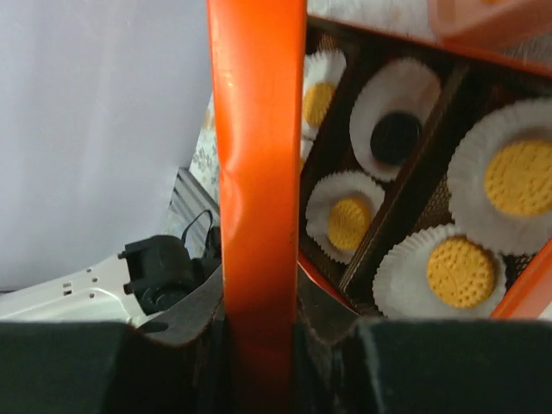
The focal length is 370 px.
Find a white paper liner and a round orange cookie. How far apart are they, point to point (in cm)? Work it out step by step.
White paper liner: at (511, 235), depth ≈ 23.2 cm
Round orange cookie: at (461, 271), depth ≈ 25.5 cm
Gap across the image ≈ 3.3 cm
Depth gap = 25.5 − 23.2 = 2.3 cm
Straight-line distance = √(gap across the image² + depth gap²) = √(3.3² + 2.3²) = 4.0 cm
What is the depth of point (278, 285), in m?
0.081
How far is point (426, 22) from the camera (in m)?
0.316
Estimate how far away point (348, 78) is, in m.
0.337
